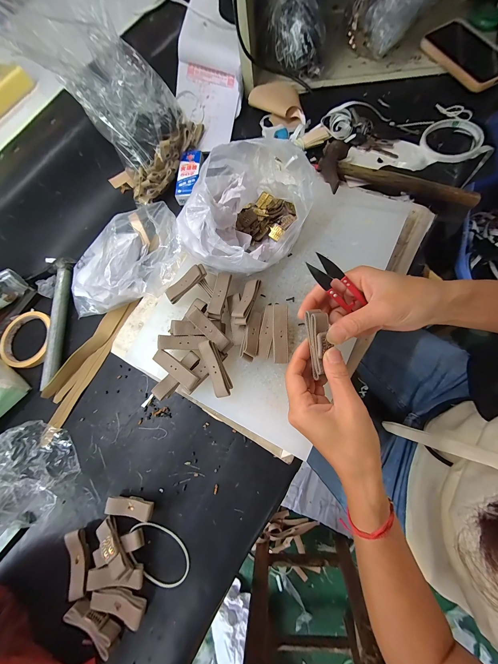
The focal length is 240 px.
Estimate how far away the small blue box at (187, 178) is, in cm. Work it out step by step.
Opposite edges: (196, 150), (179, 205)
True span ≈ 10.6 cm
Span in the image = √((196 − 179)² + (205 − 150)²) = 58 px
Distance = focal length × true span ÷ span in the image = 240 × 10.6 ÷ 58 = 43.9 cm
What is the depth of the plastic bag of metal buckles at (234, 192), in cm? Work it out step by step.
Opposite edges: (182, 207), (311, 207)
True span ≈ 15.7 cm
Span in the image = 311 − 182 = 129 px
Distance = focal length × true span ÷ span in the image = 240 × 15.7 ÷ 129 = 29.2 cm
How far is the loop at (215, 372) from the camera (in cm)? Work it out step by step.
Opposite edges: (205, 340), (226, 396)
True span ≈ 7.0 cm
Span in the image = √((226 − 205)² + (396 − 340)²) = 60 px
Distance = focal length × true span ÷ span in the image = 240 × 7.0 ÷ 60 = 28.0 cm
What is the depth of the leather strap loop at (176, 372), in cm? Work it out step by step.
Opposite edges: (156, 352), (195, 386)
True span ≈ 6.2 cm
Span in the image = √((195 − 156)² + (386 − 352)²) = 52 px
Distance = focal length × true span ÷ span in the image = 240 × 6.2 ÷ 52 = 28.6 cm
